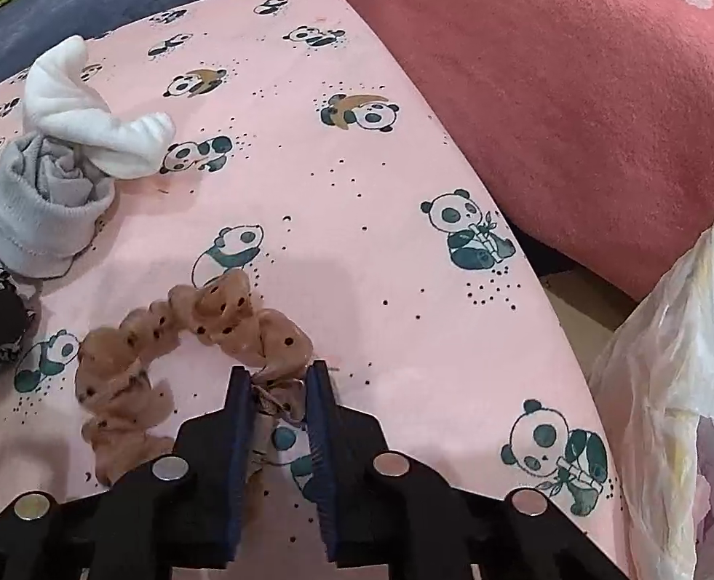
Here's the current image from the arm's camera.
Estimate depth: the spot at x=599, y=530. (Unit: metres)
0.096 m

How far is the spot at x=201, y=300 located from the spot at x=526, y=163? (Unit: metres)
0.290 m

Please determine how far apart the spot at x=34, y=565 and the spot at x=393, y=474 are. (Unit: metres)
0.063 m

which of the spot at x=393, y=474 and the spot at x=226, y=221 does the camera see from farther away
the spot at x=226, y=221

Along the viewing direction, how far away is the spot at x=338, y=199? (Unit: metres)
0.162 m

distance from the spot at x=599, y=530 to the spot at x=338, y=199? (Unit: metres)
0.139 m

